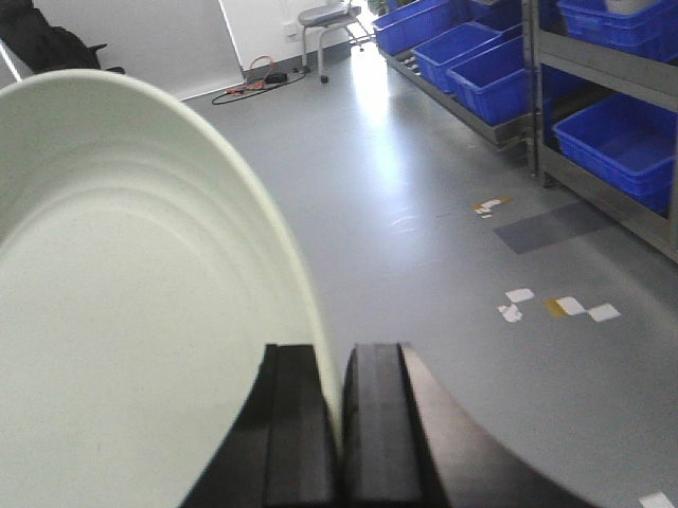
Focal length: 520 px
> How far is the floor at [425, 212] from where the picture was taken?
The floor at [425, 212] sits about 2.0 meters away.
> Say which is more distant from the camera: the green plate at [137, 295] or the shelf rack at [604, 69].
The shelf rack lies farther out.
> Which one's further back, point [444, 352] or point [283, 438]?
Point [444, 352].
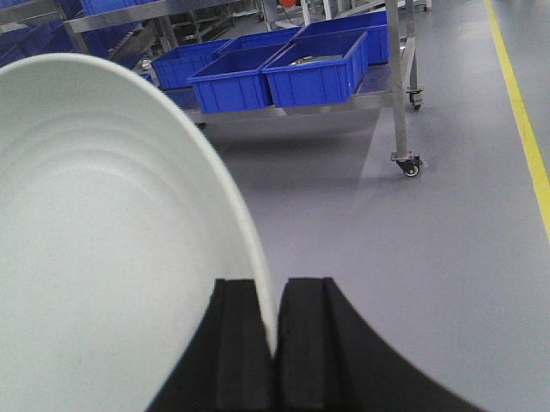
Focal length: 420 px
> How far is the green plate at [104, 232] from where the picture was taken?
The green plate at [104, 232] sits about 0.2 meters away.
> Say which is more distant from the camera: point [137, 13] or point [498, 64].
Point [498, 64] lies farther out.
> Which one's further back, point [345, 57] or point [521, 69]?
Point [521, 69].
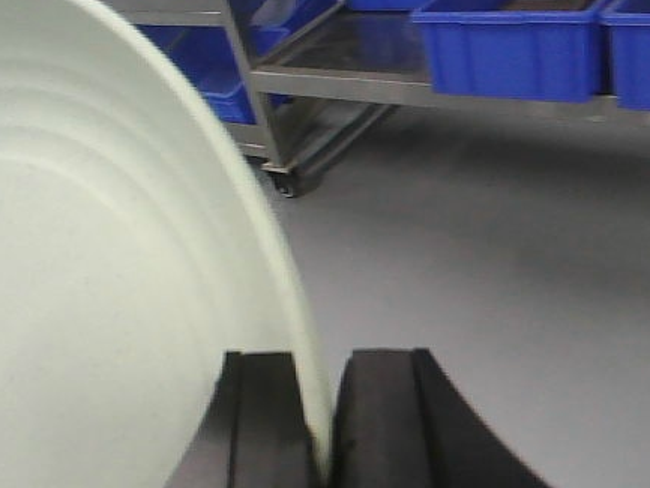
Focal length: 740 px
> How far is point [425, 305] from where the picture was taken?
Point [425, 305] sits about 1.6 meters away.
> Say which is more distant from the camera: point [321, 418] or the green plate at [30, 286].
The green plate at [30, 286] lies farther out.
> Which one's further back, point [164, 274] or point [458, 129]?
Point [458, 129].
